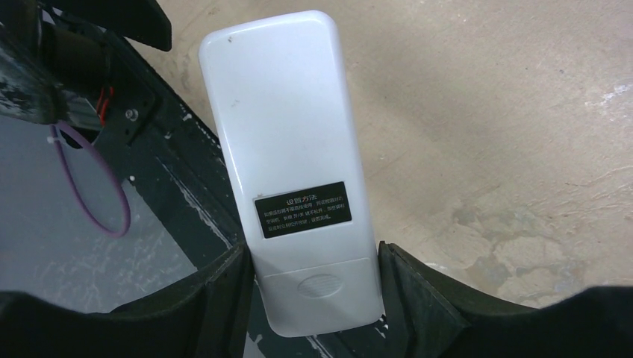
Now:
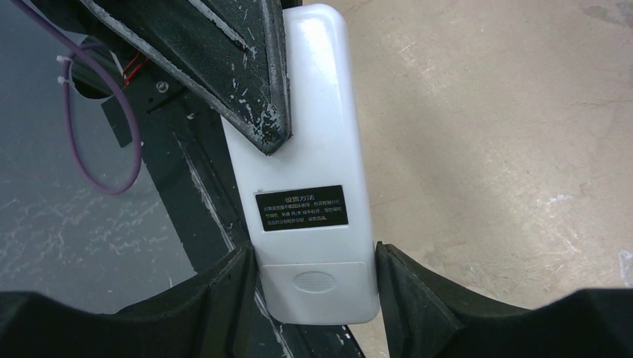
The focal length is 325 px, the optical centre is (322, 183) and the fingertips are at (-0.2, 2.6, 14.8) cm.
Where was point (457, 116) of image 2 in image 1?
[448, 33]
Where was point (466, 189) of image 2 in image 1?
[483, 119]
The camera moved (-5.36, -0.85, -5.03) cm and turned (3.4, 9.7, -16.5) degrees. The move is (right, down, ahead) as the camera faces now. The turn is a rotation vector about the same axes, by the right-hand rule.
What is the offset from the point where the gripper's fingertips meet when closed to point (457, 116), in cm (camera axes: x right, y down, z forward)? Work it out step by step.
Same point in image 1: (448, 33)
Lens distortion: small
Without the rotation = (448, 33) rotated by (-3.4, -9.7, 16.5) degrees = (418, 94)
Parallax in x = 418 - 457 = -39 px
Pixels from centre = 418 - 322 = 96 px
Depth = (focal length * move right - pixels from centre * move ahead) / parallax = (325 * (-5.36) - 96 * (-5.03)) / (-39) = (-1742 - (-482.88)) / (-39) = -1259.12 / (-39) = 32.3 cm
Right of the camera = (x - centre x) * depth / focal length = (457 - 322) * 32.3 / 325 = 13.4 cm
Down from the camera = (y - centre y) * depth / focal length = (116 - 183) * 32.3 / 325 = -6.7 cm
Offset = (right, down, depth) - fingertips = (13.4, -6.7, 32.3) - (-0.2, 2.6, 14.8) = (13.6, -9.3, 17.5) cm
Between the fingers? no
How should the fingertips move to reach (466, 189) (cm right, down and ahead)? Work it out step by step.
Same point in image 1: (483, 119)
Lens distortion: small
Without the rotation = (483, 119) rotated by (-3.4, -9.7, 16.5) degrees = (427, 179)
Parallax in x = 427 - 466 = -39 px
Pixels from centre = 427 - 322 = 105 px
Depth = (focal length * move right - pixels from centre * move ahead) / parallax = (325 * (-5.36) - 105 * (-5.03)) / (-39) = (-1742 - (-528.15)) / (-39) = -1213.85 / (-39) = 31.1 cm
Right of the camera = (x - centre x) * depth / focal length = (466 - 322) * 31.1 / 325 = 13.8 cm
Down from the camera = (y - centre y) * depth / focal length = (189 - 183) * 31.1 / 325 = 0.6 cm
Offset = (right, down, depth) - fingertips = (13.8, 0.6, 31.1) - (-0.2, 2.6, 14.8) = (14.0, -2.0, 16.3) cm
Between the fingers? no
